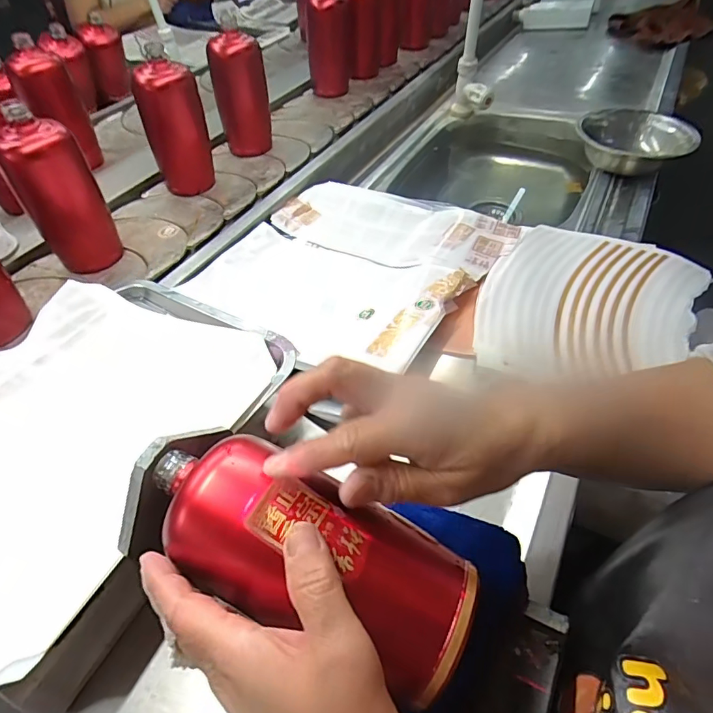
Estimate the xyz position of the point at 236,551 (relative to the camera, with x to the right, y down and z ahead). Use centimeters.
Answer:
(-6.2, 10.1, 24.1)

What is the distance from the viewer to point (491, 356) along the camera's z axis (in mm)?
453

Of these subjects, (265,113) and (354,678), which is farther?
(265,113)

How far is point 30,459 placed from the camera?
1.317ft

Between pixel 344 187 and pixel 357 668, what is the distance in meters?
0.65

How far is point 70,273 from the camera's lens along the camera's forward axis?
605 mm

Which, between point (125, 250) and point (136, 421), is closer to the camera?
point (136, 421)

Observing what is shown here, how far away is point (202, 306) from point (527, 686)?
41.5cm

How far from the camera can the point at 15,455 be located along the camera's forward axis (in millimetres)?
401

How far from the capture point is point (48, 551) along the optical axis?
34.1 cm

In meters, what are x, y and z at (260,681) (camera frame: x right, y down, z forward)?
(-0.038, 0.129, 0.185)

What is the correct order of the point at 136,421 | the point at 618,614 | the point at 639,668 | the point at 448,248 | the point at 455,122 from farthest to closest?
the point at 455,122 → the point at 448,248 → the point at 136,421 → the point at 618,614 → the point at 639,668

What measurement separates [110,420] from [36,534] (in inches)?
4.22

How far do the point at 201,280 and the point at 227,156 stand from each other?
0.33 m

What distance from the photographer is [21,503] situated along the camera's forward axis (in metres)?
0.37

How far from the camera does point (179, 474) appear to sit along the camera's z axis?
0.28 metres

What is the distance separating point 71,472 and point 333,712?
322 millimetres

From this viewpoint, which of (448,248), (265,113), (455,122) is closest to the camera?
(448,248)

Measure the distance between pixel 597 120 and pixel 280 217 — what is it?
51.1 centimetres

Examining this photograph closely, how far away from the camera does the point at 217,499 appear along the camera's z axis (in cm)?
25.8

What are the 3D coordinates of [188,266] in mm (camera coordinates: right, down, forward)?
(-208, -111, 575)

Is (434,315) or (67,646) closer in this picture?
(67,646)

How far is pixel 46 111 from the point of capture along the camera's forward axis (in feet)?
2.42
